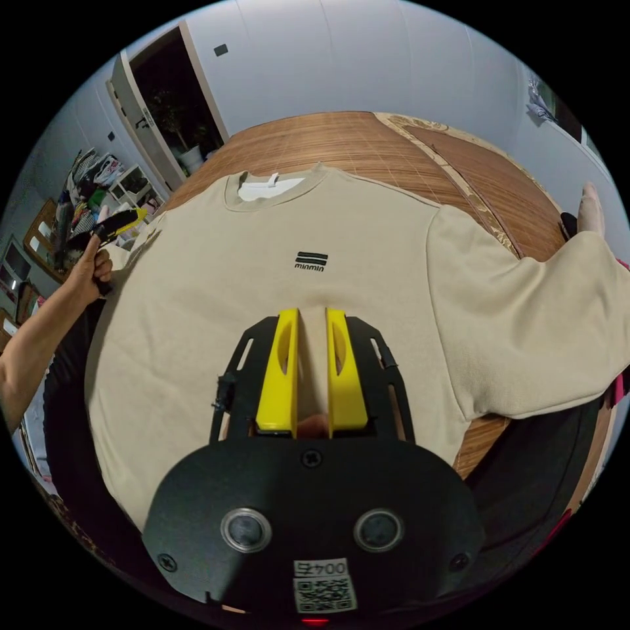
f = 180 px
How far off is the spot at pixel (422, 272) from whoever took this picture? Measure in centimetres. Roughly 17.8 centimetres
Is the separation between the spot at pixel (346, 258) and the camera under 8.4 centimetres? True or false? False
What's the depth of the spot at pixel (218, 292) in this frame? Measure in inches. Roughly 8.5 inches
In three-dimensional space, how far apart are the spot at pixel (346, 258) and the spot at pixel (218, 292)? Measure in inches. Roughly 6.5 inches
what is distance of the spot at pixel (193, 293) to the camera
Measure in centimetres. Roughly 22.4 centimetres
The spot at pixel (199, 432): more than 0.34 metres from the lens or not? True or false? False
